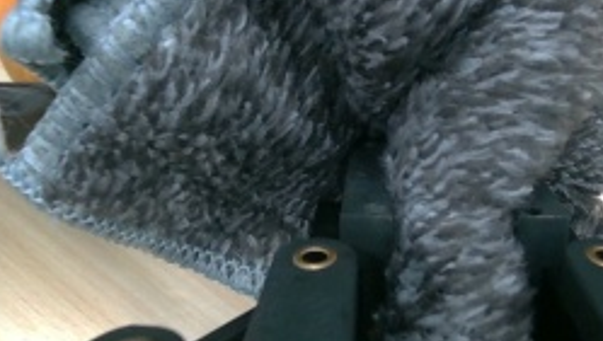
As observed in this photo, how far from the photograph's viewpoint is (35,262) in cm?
18.5

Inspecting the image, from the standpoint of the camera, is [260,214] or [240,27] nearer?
[240,27]

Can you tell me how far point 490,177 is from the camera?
74mm

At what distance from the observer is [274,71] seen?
0.085 metres

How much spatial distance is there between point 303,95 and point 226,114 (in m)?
0.013

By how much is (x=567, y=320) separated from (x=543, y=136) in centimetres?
2.6

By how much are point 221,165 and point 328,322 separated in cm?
4.1

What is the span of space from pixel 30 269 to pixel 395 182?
0.478ft

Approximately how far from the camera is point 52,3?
0.084 meters

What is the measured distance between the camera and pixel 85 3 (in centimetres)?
8.6

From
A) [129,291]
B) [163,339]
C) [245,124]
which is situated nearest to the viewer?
[163,339]

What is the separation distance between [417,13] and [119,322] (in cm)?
14.1

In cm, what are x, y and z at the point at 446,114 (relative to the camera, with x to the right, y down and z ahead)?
(2.2, -0.8, 7.7)

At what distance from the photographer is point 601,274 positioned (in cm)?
6.4

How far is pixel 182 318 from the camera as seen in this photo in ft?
0.565

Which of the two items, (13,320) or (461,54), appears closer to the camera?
(461,54)

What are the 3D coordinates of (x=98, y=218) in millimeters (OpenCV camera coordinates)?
(-34, 8, 97)

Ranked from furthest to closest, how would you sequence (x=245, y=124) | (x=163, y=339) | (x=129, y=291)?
(x=129, y=291)
(x=245, y=124)
(x=163, y=339)

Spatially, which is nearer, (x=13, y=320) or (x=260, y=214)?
(x=260, y=214)

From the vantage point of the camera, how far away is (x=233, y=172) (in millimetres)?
95

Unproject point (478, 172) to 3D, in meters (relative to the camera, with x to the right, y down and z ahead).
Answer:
(0.026, 0.000, 0.074)

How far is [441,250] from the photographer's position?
0.241 ft
